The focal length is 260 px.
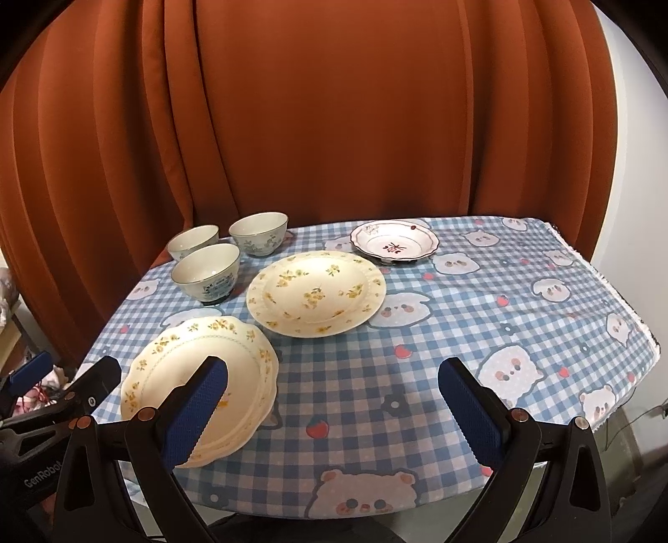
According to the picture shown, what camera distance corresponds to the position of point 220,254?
432mm

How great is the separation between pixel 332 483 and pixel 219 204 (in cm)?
60.4

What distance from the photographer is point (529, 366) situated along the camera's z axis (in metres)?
0.26

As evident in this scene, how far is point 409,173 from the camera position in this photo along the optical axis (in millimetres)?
563

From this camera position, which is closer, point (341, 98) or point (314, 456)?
point (314, 456)

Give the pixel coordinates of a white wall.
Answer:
[626,209]

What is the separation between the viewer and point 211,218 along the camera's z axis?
0.58 m

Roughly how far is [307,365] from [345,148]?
467 millimetres

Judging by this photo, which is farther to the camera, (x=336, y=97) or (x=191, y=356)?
(x=336, y=97)

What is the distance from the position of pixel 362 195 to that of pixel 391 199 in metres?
0.08

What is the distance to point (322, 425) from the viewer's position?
0.776 ft

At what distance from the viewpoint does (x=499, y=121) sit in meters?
0.46

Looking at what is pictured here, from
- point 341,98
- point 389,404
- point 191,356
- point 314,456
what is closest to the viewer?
point 314,456

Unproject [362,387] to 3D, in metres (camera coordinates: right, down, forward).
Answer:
(0.034, 0.113, 0.271)

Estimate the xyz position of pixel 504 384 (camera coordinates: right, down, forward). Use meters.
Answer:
(0.209, 0.119, 0.245)

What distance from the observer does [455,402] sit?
0.286ft

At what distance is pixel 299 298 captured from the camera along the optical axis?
395mm

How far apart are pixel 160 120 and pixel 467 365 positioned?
0.72m
